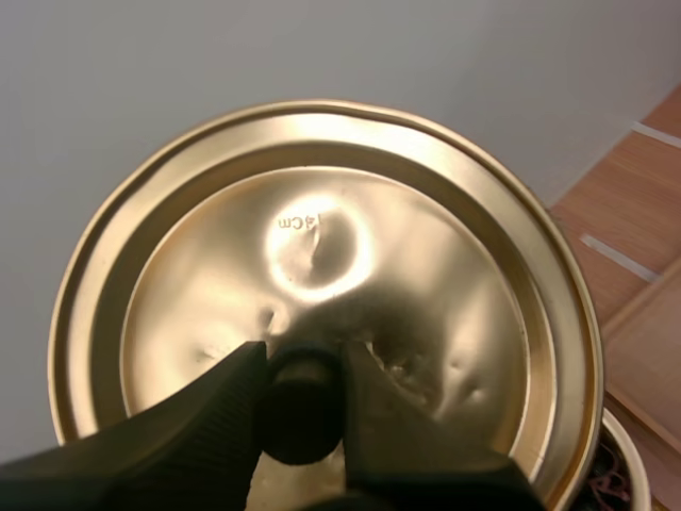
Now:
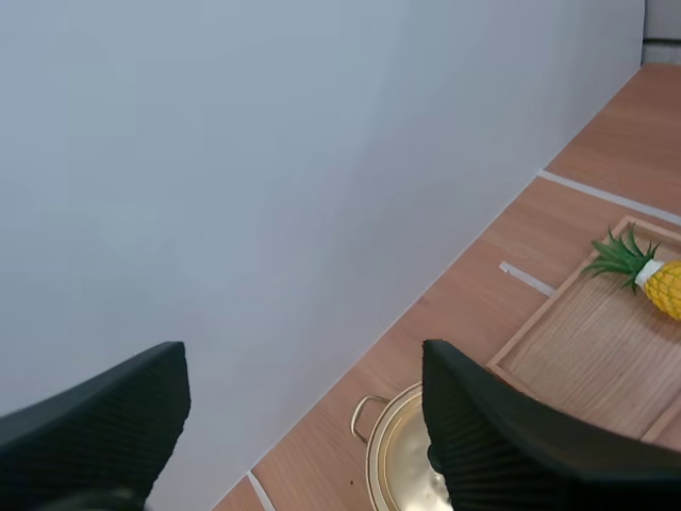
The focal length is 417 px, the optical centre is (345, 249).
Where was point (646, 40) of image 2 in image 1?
out of view
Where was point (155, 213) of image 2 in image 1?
hidden
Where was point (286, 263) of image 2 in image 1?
hidden
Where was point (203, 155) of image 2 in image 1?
hidden
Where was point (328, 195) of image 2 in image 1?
hidden
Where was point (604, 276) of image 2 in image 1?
out of view
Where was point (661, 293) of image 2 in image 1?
out of view
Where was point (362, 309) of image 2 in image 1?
hidden
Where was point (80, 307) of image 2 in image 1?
hidden
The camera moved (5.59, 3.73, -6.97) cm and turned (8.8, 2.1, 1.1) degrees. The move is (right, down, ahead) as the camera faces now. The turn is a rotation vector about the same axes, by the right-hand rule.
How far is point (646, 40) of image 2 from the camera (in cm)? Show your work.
Match in image 1: out of view, so can't triangulate
Estimated depth ≈ 64.8 cm
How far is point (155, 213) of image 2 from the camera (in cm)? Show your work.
Match in image 1: hidden, so can't triangulate
Estimated depth ≈ 34.4 cm
